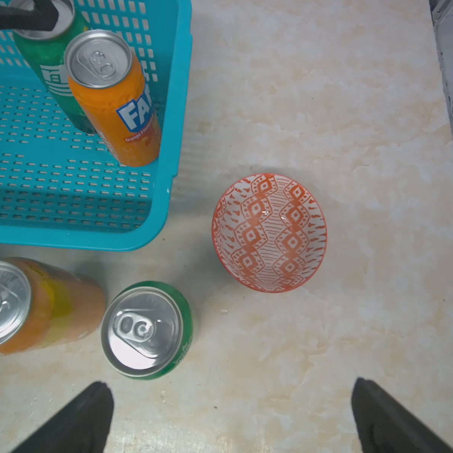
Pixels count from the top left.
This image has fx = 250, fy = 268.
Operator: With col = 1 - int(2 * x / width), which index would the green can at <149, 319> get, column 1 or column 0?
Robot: column 1
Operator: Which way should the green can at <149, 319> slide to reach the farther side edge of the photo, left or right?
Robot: right
